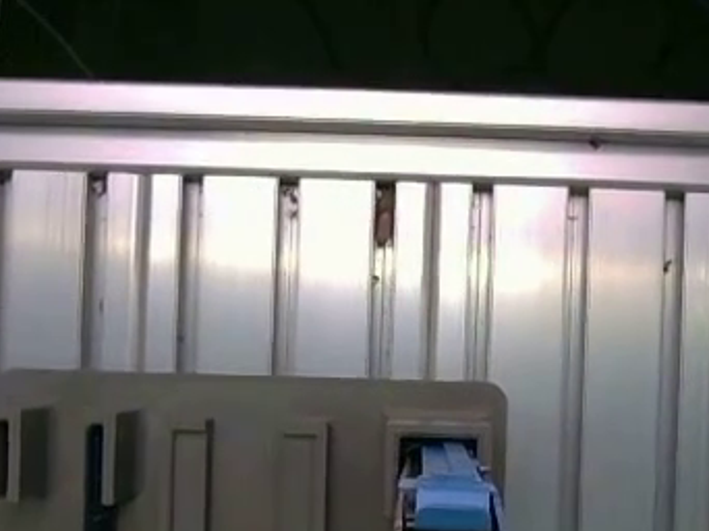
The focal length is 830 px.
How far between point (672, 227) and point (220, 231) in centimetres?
18.9

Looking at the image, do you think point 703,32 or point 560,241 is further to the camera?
point 703,32

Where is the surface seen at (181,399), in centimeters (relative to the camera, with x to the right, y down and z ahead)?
(-6.9, 5.4, 33.2)

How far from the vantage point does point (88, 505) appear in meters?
0.306

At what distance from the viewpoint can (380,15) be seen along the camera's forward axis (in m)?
1.206

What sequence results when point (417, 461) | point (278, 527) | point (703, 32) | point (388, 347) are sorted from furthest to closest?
point (703, 32), point (388, 347), point (278, 527), point (417, 461)

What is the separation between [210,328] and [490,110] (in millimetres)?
146

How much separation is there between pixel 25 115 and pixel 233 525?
189 millimetres

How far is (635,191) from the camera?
338 mm

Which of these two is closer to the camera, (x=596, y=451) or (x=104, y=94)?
(x=596, y=451)

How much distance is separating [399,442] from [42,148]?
193 millimetres

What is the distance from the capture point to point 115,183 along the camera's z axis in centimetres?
35.4

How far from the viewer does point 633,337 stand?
0.331m

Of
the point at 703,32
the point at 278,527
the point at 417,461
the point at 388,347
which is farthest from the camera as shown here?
the point at 703,32

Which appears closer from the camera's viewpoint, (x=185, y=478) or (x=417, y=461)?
(x=417, y=461)

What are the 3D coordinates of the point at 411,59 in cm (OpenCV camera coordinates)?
(8.3, -28.9, 119.5)

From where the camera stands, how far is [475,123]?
13.48 inches

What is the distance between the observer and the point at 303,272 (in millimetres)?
344

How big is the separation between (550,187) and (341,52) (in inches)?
35.77

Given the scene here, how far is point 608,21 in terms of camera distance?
118.0cm

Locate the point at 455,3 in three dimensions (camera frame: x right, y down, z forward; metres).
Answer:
(0.145, -0.369, 1.199)

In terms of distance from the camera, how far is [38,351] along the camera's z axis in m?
0.348

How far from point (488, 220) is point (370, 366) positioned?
0.078 metres
